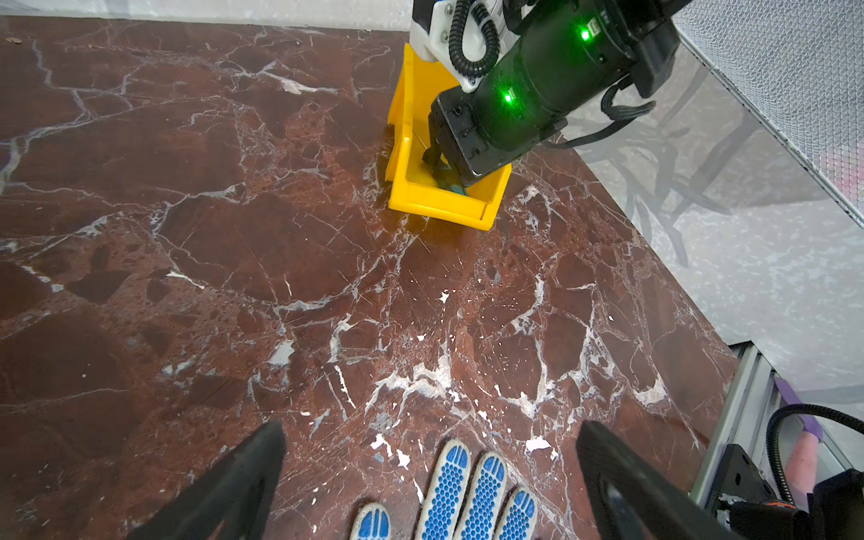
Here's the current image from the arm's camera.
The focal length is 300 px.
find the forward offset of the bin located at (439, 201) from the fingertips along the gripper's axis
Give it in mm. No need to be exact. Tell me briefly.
About 241 mm along the axis.

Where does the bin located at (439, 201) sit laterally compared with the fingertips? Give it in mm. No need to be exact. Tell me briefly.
About 9 mm right, I think.

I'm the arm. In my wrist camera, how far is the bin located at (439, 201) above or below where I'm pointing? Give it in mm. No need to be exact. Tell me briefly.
I'd say 5 mm up.

